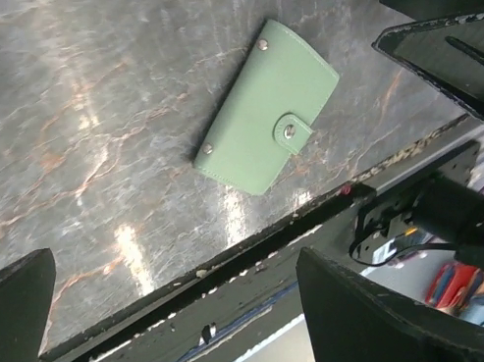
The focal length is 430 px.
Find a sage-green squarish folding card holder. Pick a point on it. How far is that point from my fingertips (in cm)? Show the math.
Where the fingertips would meet: pixel (174, 256), depth ≈ 14.9 cm
Sage-green squarish folding card holder: pixel (285, 84), depth ≈ 27.6 cm
Ahead = object depth − fingertip depth = 27.6 − 14.9 = 12.7 cm
Right of the fingertips ≈ 7.0 cm
Down from the fingertips ≈ -9.6 cm
Total distance = √(ahead² + right² + down²) = √(12.7² + 7.0² + (-9.6)²) = 17.4 cm
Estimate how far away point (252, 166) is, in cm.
30.1
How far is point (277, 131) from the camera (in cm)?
29.2
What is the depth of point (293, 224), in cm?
38.7
